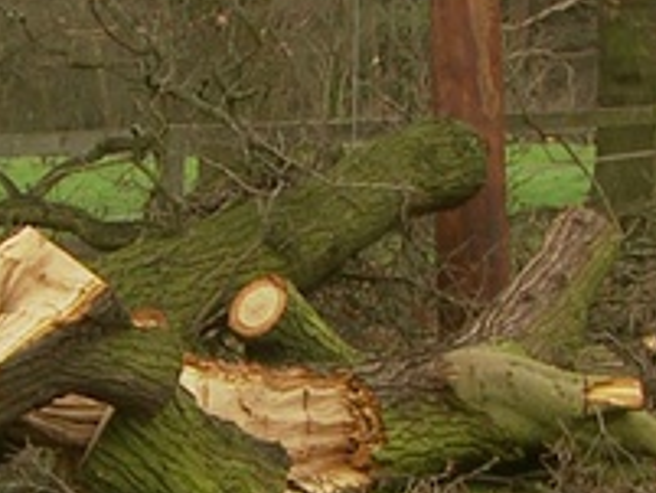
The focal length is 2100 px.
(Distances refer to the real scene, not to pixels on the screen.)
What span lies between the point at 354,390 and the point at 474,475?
0.63 meters

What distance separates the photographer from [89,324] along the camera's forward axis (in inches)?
272

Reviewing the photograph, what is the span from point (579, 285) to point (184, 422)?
276 cm

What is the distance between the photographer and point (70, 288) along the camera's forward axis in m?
7.00

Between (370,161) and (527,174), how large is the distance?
21.5 ft

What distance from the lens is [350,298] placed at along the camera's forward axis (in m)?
10.8

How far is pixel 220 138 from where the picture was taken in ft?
35.0

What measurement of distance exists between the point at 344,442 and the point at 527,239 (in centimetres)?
464

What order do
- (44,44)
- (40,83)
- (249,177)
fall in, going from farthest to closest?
1. (40,83)
2. (44,44)
3. (249,177)

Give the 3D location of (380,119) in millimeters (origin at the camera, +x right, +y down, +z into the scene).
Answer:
(299, -736, 12232)

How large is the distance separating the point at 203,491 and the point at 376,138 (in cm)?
332

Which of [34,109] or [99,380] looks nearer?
[99,380]

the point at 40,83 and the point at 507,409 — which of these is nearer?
the point at 507,409

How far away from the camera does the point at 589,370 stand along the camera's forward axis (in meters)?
9.27

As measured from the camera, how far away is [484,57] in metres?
10.6

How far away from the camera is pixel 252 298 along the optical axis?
8.96 metres

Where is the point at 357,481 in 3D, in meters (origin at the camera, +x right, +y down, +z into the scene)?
(0.11, 0.89, 7.96)

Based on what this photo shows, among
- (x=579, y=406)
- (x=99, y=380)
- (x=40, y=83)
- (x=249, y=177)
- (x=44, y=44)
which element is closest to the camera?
(x=99, y=380)

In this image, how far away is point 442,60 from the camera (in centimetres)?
1062

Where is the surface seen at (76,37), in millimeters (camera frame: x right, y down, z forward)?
(-1530, -1273, 12763)

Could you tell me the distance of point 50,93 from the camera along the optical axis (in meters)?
20.3

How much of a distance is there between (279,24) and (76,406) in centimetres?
681
